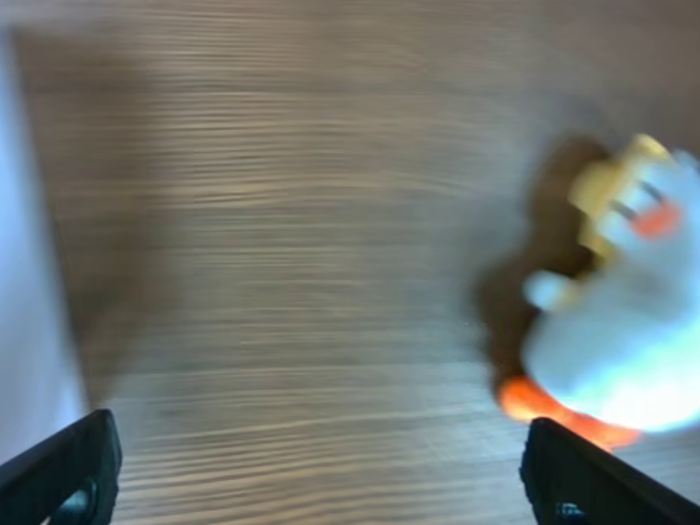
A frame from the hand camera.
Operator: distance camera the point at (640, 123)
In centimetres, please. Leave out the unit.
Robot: 24.9
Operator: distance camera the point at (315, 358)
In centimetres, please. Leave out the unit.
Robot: 24.7
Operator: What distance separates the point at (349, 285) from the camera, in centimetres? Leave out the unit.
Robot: 24.1
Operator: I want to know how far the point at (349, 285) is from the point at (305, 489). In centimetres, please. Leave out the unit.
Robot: 12.1
